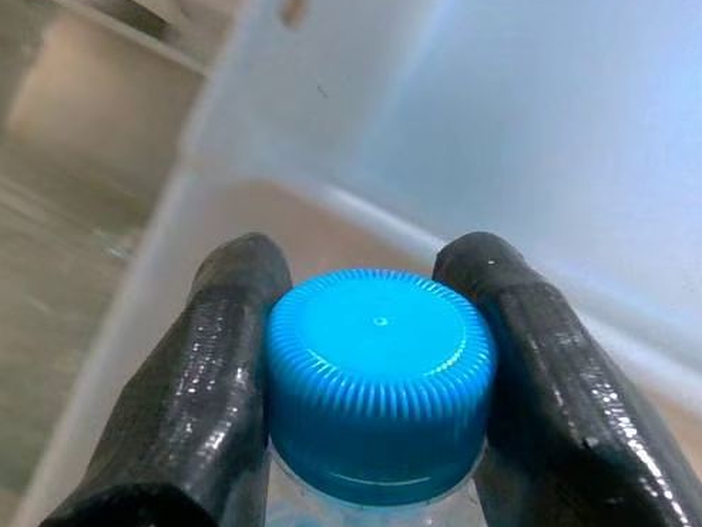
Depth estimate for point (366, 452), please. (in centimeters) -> 6.6cm.
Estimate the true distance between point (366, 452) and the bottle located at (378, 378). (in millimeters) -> 8mm.
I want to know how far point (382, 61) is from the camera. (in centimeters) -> 23.8cm.
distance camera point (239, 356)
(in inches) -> 2.6in.
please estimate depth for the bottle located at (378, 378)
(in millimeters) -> 67mm.
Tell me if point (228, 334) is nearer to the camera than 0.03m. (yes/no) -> No.
